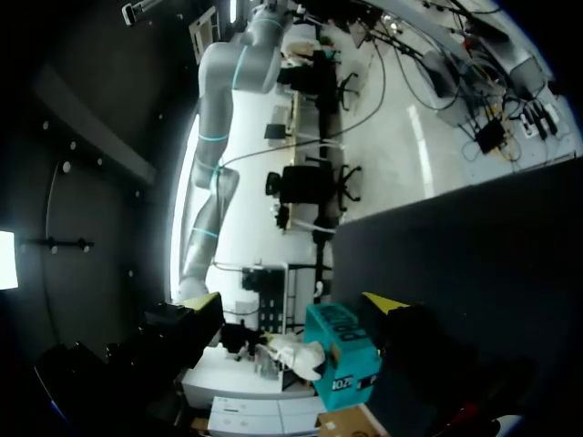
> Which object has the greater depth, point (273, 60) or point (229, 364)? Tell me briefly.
In this photo, of point (273, 60) and point (229, 364), the more distant one is point (229, 364).
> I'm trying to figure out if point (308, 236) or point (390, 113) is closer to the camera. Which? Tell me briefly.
Depth-wise, of point (308, 236) and point (390, 113), the nearer is point (390, 113).
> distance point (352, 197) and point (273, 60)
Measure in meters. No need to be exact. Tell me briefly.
distance from point (352, 197) to point (273, 60) is roughly 2.2 m
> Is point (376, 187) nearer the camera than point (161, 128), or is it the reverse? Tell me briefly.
Between point (161, 128) and point (376, 187), the nearer to the camera turns out to be point (376, 187).
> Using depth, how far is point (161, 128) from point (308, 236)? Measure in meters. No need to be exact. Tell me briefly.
Going straight from point (161, 128) to point (308, 236) covers 3.3 m.
